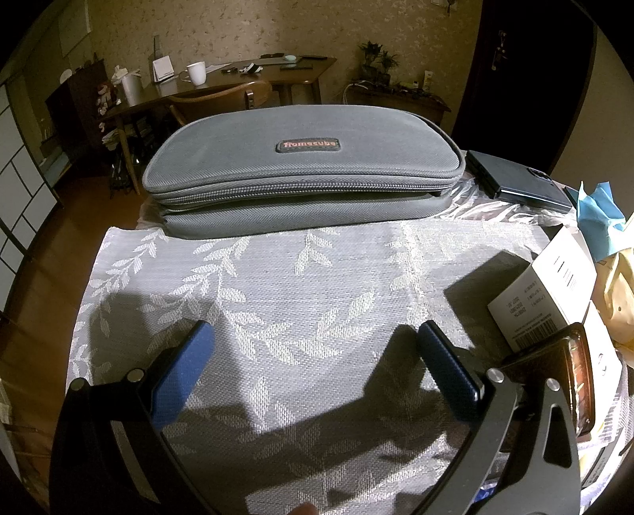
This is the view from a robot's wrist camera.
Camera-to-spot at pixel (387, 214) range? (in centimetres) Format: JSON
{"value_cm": 15.0}
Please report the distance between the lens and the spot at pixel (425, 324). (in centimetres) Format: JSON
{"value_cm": 10.2}
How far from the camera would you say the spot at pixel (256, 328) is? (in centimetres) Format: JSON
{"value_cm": 11.6}
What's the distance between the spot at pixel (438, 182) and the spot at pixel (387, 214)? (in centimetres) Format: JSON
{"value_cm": 4.0}
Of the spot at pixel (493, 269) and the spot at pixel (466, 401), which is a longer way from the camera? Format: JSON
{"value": "spot at pixel (493, 269)"}
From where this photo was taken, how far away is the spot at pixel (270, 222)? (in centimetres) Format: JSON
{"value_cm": 14.4}
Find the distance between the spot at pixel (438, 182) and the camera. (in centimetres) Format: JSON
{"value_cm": 13.3}
